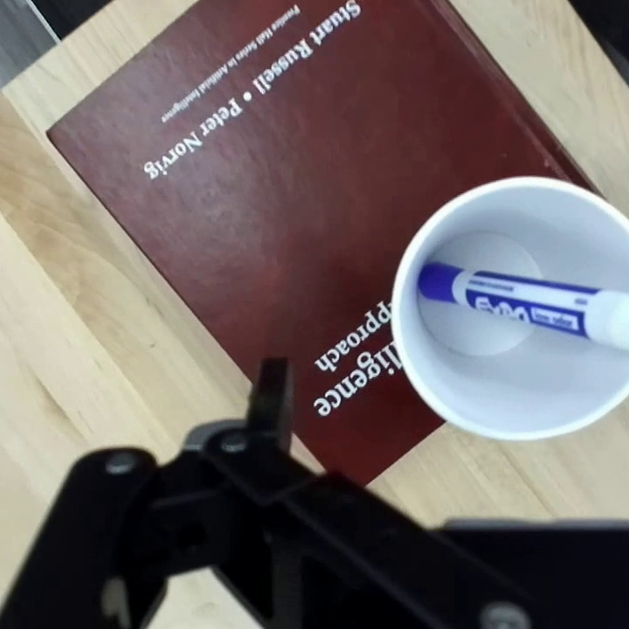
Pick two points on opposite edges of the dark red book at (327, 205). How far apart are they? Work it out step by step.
Real size ≈ 19.2 cm
Edge pixels: (196, 315), (496, 66)
Size in the image = √((496 - 196)² + (315 - 66)²) = 390 px
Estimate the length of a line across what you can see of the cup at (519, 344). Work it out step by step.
Real size ≈ 8.6 cm
Edge pixels: (505, 438), (544, 177)
Size in the image = √((544 - 505)² + (438 - 177)²) = 264 px
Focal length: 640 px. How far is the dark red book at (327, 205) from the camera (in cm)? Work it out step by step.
Distance = focal length · real size / size in the image = 640 · 19.2 / 390 = 31.5 cm
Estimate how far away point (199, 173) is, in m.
0.320
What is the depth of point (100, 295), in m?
0.365
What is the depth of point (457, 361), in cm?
27.5
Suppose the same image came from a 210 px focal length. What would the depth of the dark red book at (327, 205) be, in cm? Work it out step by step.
Distance = focal length · real size / size in the image = 210 · 19.2 / 390 = 10.3 cm
